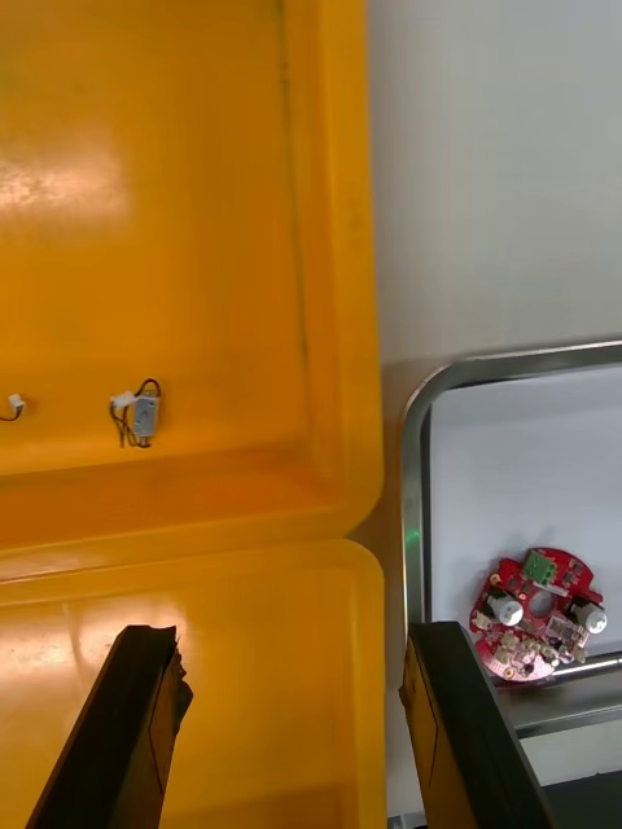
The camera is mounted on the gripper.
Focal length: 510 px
Operator: Is it a mistake to try to cover the circuit board at pixel (543, 612) with a cloth cut exactly to the outline of the green connector?
Robot: yes
Operator: Which would take more wrapping paper to cover completely, the green connector or the circuit board at pixel (543, 612)?
Robot: the circuit board
Operator: If the image were rotated a full 360 degrees, which side would the green connector be on, left or right?
Robot: right
Operator: In photo terms, if a rope tied to the green connector is pulled leftwards, does the green connector move toward the centre or away from the centre?
Robot: toward the centre
